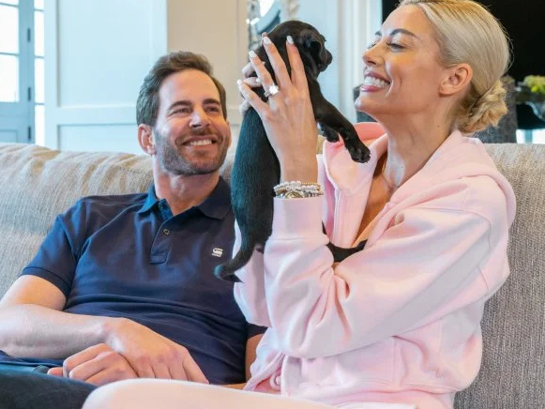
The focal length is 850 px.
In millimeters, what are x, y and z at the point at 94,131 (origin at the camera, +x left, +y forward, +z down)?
(837, 3997, -341)

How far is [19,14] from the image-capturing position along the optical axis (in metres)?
7.07

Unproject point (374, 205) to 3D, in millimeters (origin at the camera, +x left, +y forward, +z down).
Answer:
(-181, 1502, 3)

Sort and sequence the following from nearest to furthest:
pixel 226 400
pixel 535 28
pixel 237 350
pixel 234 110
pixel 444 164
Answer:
pixel 226 400, pixel 444 164, pixel 237 350, pixel 234 110, pixel 535 28

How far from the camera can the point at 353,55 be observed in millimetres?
5688

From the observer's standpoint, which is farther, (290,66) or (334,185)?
(334,185)

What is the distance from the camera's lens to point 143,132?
2097 millimetres

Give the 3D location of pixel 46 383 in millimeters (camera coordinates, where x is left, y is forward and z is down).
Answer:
(298, 1118, 235)

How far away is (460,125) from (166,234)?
0.70 m

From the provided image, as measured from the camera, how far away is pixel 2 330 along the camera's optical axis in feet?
5.95

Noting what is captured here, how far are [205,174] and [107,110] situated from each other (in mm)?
2083

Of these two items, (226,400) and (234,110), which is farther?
(234,110)

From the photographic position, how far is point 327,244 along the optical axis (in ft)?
4.42

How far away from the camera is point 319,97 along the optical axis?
1.30 metres

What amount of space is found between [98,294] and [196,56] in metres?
0.63

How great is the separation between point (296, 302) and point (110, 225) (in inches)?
30.3

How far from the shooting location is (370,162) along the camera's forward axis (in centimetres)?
151

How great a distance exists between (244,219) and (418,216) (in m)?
0.27

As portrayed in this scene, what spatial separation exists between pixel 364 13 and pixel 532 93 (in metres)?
2.42

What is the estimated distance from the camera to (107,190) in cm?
218

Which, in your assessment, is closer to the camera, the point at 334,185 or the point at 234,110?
the point at 334,185

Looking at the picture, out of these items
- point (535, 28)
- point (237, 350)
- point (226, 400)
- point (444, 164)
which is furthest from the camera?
point (535, 28)

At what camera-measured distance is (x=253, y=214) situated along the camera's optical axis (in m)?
1.28
